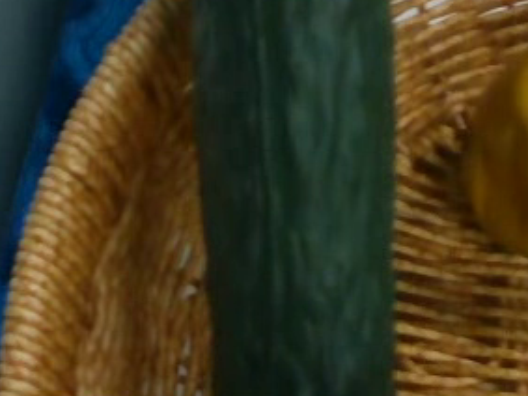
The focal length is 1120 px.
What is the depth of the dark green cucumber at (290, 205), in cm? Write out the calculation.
Actual size: about 3.6 cm
Edges: (204, 208), (392, 203)
Apparent size = sqrt((392 - 204)^2 + (208 - 203)^2) = 188 px
Distance = focal length * actual size / apparent size = 1120 * 3.6 / 188 = 21.4 cm
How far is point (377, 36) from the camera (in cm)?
21.4
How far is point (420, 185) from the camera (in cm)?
28.5
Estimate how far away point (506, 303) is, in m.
0.277
